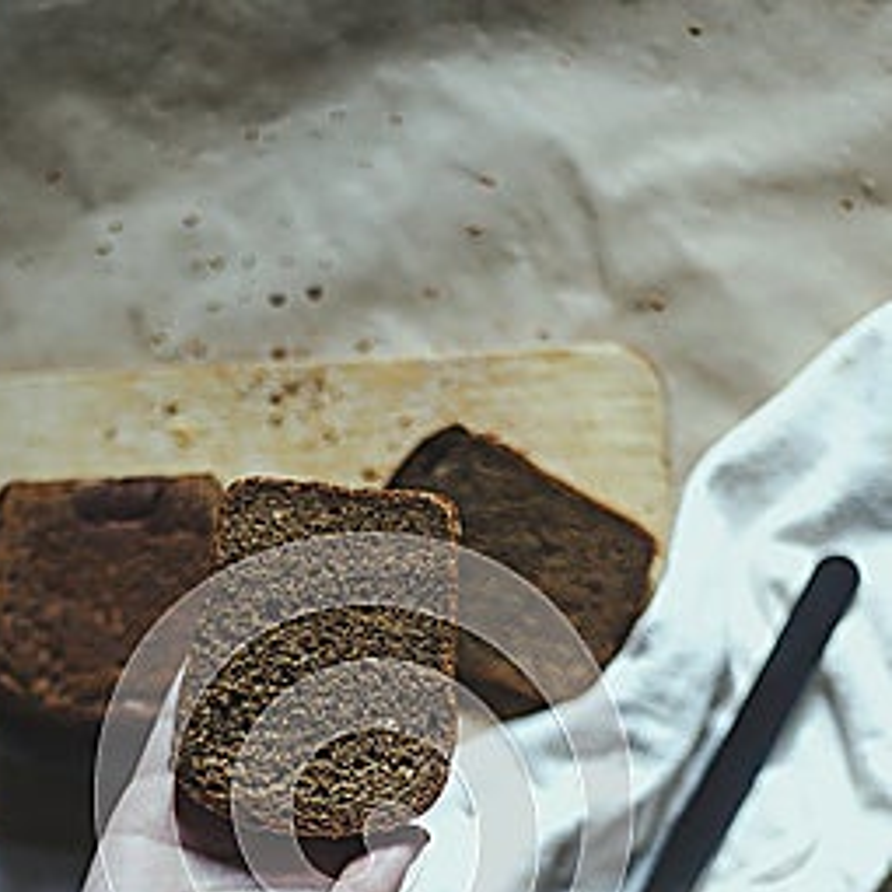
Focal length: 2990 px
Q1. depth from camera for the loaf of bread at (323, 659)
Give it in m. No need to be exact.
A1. 0.92

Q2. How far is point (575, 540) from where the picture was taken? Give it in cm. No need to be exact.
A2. 106

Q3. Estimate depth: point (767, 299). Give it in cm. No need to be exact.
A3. 112

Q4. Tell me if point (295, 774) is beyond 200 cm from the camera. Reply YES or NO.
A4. NO

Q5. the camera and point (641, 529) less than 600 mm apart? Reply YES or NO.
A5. NO

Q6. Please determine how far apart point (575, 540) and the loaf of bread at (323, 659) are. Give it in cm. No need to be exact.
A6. 17

